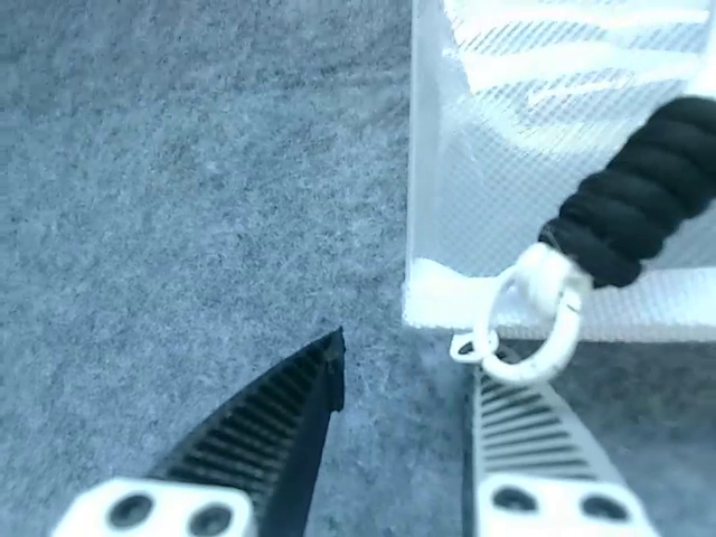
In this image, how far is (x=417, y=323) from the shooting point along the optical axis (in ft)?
0.438

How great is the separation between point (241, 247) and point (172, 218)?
0.114 feet

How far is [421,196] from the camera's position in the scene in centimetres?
13.9

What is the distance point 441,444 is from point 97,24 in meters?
0.230

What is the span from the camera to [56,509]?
182 millimetres

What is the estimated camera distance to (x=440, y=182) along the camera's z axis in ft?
0.446

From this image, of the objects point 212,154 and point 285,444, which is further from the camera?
point 212,154

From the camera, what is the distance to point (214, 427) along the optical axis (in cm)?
9.4

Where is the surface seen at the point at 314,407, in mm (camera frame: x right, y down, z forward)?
(-9, 30, 109)

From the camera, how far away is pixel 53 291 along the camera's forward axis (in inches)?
8.12

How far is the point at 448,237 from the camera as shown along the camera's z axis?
133mm

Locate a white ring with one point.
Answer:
(527, 324)

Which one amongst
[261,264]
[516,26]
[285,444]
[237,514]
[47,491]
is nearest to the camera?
[237,514]

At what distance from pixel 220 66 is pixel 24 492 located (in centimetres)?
17.7

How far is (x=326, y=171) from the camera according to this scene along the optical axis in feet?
0.524

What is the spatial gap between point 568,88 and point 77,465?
0.657 feet

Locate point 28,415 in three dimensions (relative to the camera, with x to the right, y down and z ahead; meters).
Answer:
(-0.129, 0.058, 0.198)

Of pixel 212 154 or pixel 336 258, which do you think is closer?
pixel 336 258
